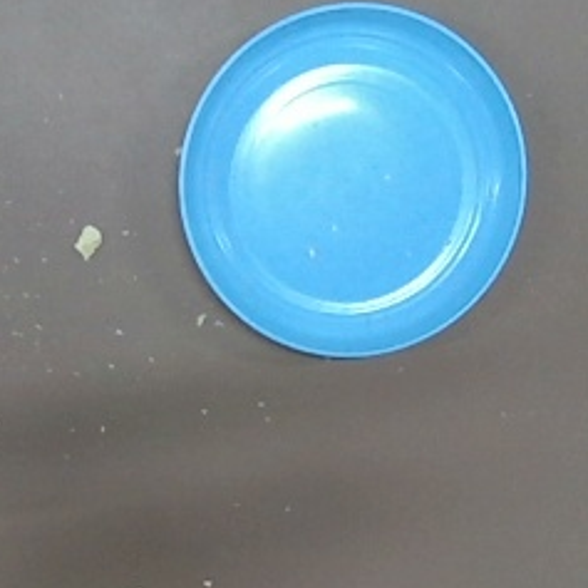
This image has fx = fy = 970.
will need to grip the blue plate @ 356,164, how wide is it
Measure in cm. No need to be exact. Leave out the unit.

20

